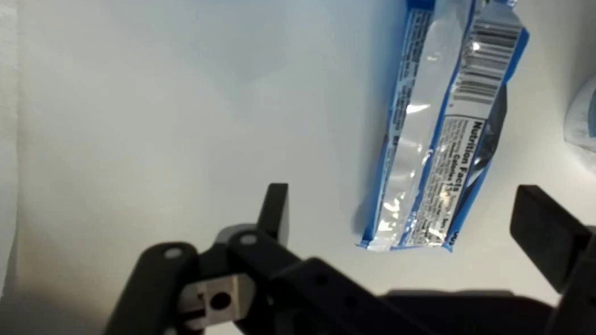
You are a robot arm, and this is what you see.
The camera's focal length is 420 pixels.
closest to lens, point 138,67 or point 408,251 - point 138,67
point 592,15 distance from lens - 19.0 cm
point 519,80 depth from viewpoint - 19.6 cm
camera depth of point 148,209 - 19.8 cm
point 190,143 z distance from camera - 19.2 cm
